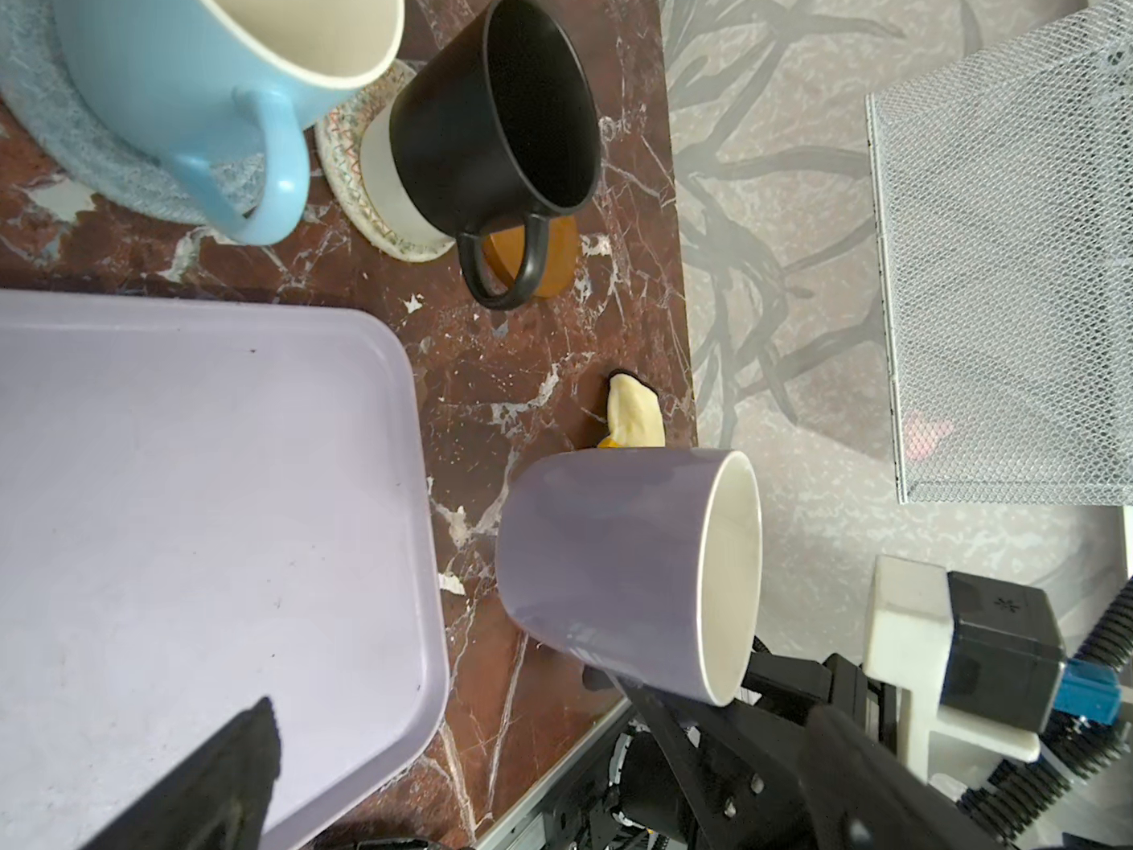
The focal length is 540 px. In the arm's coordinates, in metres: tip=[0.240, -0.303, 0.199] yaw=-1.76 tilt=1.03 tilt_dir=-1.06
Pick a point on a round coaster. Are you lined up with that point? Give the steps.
Round coaster: at (19, 74)
Where the gripper would land, going straight down: (146, 613)
Gap right in the picture: about -0.051 m
Gap up in the picture: about 0.175 m
Picture right, in the arm's axes = (cos(yaw), sin(yaw)) = (cos(-1.76), sin(-1.76)) = (-0.188, -0.982)
Picture up, in the arm's axes = (-sin(yaw), cos(yaw)) = (0.982, -0.188)
Move = gap right * picture right + gap up * picture up = -0.051 * (-0.188, -0.982) + 0.175 * (0.982, -0.188) = (0.181, 0.017) m
Target = tip + move = (0.240, -0.303) + (0.181, 0.017) = (0.421, -0.286) m
Length of the move = sqrt(0.181^2 + 0.017^2) = 0.182 m
Lined up (within 0.02 m)? 0.182 >= 0.02, so no
